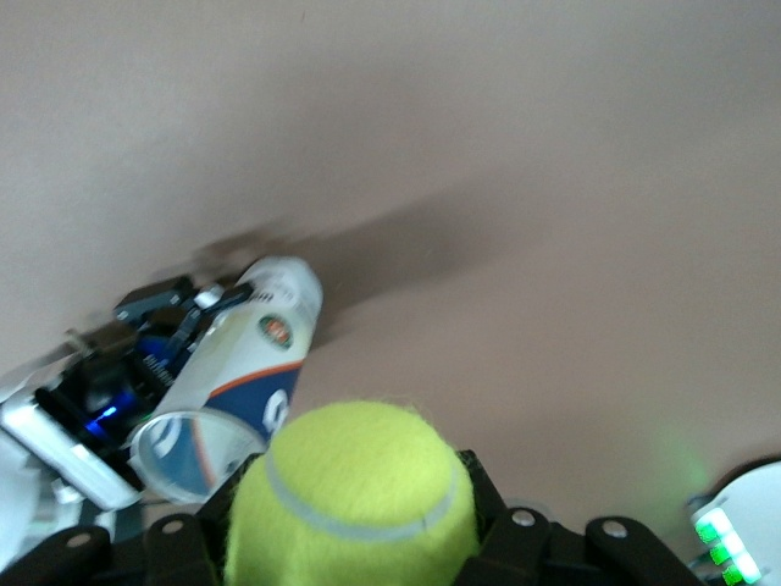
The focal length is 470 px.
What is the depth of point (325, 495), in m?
0.111
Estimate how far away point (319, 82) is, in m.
0.343
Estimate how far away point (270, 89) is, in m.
0.347
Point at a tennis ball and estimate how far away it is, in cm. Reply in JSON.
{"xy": [356, 497], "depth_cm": 11.0}
